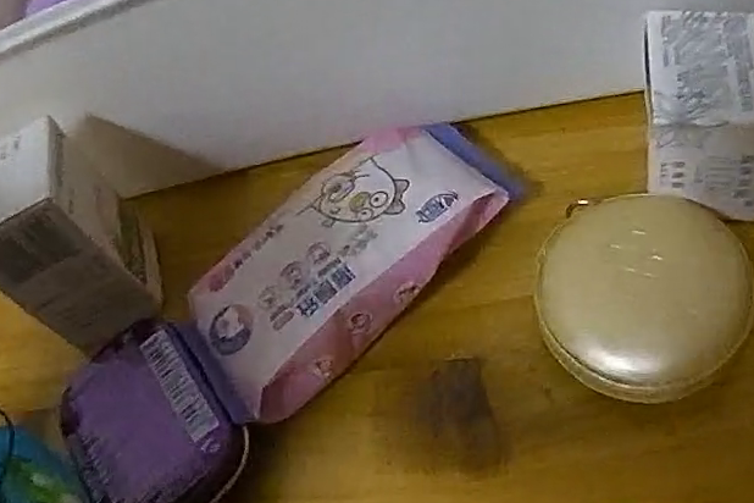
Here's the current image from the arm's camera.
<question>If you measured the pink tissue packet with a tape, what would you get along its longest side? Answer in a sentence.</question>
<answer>The longest measurement of the pink tissue packet is around 4 inches.</answer>
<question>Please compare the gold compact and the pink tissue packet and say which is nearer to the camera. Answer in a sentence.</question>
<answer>In the depth comparison of the gold compact and the pink tissue packet, the closer one is the gold compact.</answer>
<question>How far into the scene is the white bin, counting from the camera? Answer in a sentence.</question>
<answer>From the viewpoint of this photo, the white bin is 7 inches away.</answer>
